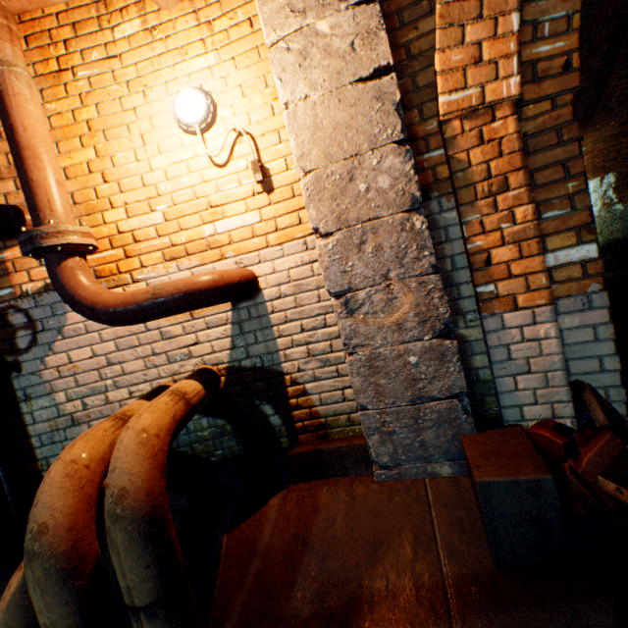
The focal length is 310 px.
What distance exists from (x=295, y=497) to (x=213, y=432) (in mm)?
776

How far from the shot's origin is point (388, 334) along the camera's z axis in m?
1.93

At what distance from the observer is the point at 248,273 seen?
2154 millimetres

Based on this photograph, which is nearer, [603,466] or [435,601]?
[435,601]

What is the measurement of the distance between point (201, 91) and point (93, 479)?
2.28 meters

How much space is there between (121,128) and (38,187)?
2.41ft

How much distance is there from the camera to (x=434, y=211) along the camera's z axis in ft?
6.38

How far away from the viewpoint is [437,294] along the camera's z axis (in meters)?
1.83

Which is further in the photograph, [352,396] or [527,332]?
[352,396]

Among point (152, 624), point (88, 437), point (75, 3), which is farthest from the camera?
point (75, 3)

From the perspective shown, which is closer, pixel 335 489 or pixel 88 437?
pixel 88 437

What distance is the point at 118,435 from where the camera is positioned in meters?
1.55

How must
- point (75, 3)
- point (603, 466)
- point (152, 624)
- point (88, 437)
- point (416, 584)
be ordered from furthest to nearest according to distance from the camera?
point (75, 3) → point (603, 466) → point (416, 584) → point (88, 437) → point (152, 624)

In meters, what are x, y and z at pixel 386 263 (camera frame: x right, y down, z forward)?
(0.43, -0.30, 1.88)

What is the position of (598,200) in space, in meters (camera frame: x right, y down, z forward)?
(11.48, -4.58, 12.69)

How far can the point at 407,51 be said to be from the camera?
1.86 m

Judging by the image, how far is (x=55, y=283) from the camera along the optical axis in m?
1.89

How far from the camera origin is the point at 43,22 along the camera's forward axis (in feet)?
7.15

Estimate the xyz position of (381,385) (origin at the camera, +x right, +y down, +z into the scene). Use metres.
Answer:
(0.42, 0.45, 1.98)

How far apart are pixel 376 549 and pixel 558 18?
118 inches

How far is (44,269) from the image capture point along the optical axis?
2283 mm

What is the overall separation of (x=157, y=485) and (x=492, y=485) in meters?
1.48

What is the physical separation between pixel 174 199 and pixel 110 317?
938mm
